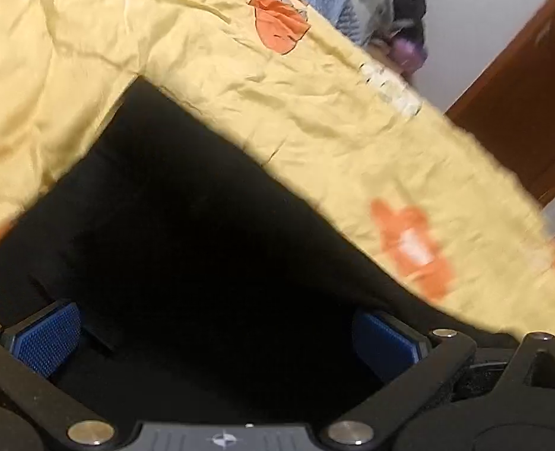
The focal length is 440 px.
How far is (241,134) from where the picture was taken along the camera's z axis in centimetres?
31.2

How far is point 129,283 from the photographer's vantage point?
170mm

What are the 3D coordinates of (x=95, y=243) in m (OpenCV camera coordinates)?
(-0.075, 0.008, 0.173)

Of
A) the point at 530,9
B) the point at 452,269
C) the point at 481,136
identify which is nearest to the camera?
the point at 452,269

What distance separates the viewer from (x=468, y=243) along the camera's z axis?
429mm

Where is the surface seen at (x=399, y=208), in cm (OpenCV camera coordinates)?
(10.7, -1.4, 38.0)

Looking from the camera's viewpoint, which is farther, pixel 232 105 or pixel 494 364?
pixel 232 105

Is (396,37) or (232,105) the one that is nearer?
(232,105)

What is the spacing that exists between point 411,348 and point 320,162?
0.840 ft

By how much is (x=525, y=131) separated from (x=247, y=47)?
241.8 cm

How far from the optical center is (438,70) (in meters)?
2.297

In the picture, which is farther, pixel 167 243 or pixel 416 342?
pixel 167 243

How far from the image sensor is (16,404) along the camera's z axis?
0.063m

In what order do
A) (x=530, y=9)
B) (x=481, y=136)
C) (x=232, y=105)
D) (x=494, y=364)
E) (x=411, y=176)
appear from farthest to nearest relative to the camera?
1. (x=481, y=136)
2. (x=530, y=9)
3. (x=411, y=176)
4. (x=232, y=105)
5. (x=494, y=364)

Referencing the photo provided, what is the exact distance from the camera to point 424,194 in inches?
17.01

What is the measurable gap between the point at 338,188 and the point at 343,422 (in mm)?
283

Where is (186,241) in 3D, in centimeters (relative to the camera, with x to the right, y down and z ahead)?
(-4.0, 0.7, 19.2)

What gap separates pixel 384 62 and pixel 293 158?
1878 millimetres

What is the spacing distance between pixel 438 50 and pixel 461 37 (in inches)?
6.07

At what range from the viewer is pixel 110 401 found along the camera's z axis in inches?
5.53

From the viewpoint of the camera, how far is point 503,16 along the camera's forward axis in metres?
2.023

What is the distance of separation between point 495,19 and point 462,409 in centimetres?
257.6

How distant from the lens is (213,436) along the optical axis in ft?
0.203
